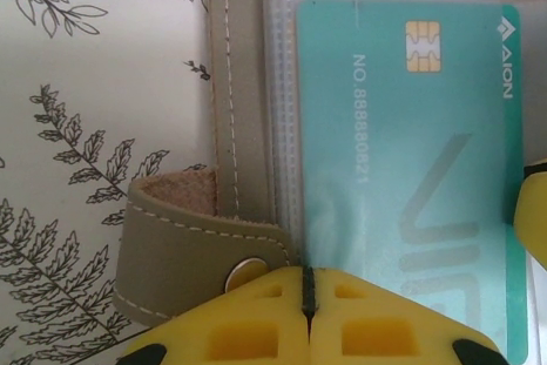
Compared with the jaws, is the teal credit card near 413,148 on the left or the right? right
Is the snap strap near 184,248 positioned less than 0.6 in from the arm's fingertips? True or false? false
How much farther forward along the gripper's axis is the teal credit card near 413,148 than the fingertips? 0.017 m
